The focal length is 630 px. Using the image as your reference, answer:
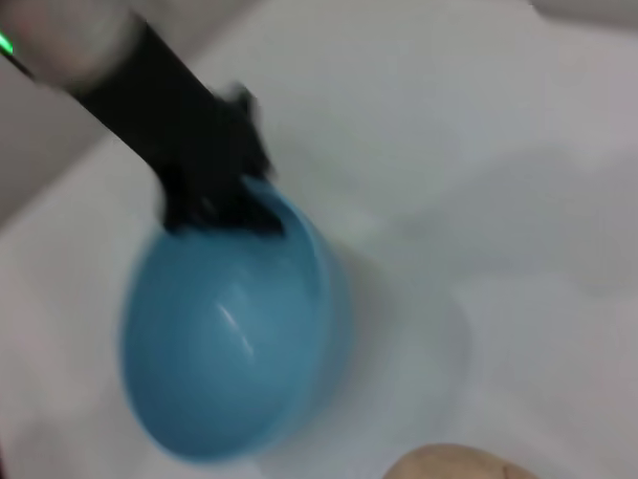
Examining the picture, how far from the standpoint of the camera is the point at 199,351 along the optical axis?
1.498 feet

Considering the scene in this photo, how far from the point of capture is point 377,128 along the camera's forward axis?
1.766 feet

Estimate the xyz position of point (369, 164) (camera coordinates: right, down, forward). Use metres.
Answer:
(0.041, -0.062, 0.518)

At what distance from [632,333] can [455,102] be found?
240 millimetres

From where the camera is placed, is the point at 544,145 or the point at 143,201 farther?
the point at 143,201

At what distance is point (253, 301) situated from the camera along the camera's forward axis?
467 mm

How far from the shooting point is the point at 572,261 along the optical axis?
1.274 feet

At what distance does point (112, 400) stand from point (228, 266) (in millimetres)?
142

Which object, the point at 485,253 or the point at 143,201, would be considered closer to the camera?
the point at 485,253

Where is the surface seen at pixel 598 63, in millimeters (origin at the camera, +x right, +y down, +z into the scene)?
(206, -130, 472)

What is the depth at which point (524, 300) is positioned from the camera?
0.39 m

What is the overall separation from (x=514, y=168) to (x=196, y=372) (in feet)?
0.88

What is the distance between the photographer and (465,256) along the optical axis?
1.387ft

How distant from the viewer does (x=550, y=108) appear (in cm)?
46.8

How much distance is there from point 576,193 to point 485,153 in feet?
0.26

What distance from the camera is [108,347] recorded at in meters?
0.54

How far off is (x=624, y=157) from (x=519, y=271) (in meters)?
0.10

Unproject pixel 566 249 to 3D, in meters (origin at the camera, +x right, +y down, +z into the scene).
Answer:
(0.153, 0.007, 0.395)

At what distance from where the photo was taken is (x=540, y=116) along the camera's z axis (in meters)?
0.47

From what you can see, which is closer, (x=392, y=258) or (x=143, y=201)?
(x=392, y=258)

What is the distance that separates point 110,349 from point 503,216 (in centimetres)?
33.5
